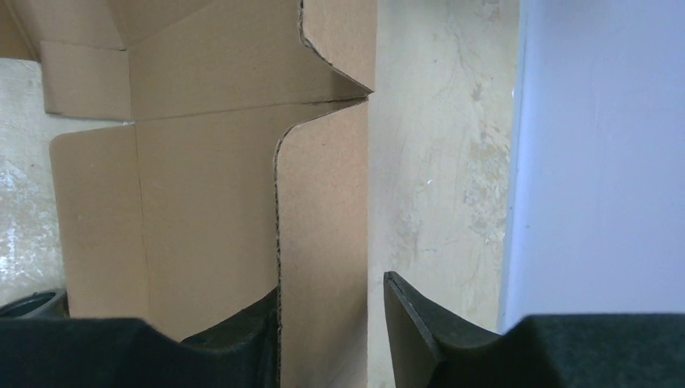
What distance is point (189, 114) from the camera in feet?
0.764

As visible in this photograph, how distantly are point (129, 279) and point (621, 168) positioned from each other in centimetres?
53.7

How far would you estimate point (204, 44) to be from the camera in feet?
0.694

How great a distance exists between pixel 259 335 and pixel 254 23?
16.2cm

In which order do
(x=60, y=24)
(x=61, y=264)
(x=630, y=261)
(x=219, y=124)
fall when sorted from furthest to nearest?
(x=630, y=261), (x=61, y=264), (x=60, y=24), (x=219, y=124)

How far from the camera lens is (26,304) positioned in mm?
267

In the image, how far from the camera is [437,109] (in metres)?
0.432

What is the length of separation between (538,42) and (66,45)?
21.44 inches

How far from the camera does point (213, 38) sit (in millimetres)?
205

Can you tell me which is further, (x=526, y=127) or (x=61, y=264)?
(x=526, y=127)

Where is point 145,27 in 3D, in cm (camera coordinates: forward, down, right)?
(25.6, -12.6, -15.0)

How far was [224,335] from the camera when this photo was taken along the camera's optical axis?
0.078 metres

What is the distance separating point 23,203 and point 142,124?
4.28 inches

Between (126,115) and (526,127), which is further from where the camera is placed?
(526,127)

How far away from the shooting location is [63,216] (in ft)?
0.886

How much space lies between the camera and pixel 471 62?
1.466ft

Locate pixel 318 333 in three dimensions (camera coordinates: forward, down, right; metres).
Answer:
(0.111, 0.043, -0.010)

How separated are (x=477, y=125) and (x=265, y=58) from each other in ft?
1.178

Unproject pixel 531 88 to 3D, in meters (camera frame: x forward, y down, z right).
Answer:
(0.501, -0.157, 0.263)

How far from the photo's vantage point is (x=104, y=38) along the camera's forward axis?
0.278 m

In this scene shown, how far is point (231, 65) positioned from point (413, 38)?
0.275 metres

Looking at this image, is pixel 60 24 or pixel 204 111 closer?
pixel 204 111

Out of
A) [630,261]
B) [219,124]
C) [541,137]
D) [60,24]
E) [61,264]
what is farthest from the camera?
[541,137]
